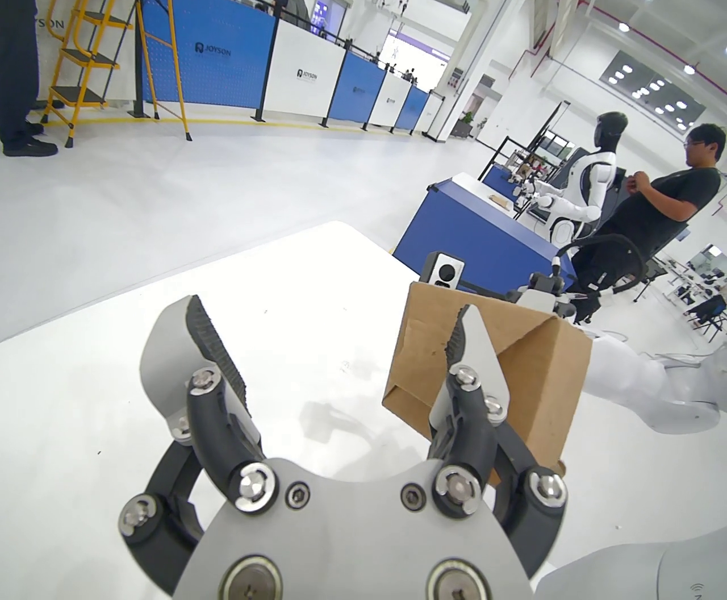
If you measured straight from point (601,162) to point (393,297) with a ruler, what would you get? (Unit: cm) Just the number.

208.3

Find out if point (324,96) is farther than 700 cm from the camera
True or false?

false

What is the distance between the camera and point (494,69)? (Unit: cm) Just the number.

558.7

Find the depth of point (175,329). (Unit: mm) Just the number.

81

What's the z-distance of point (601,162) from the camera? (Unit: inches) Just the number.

66.0

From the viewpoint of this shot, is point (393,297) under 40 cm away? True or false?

false

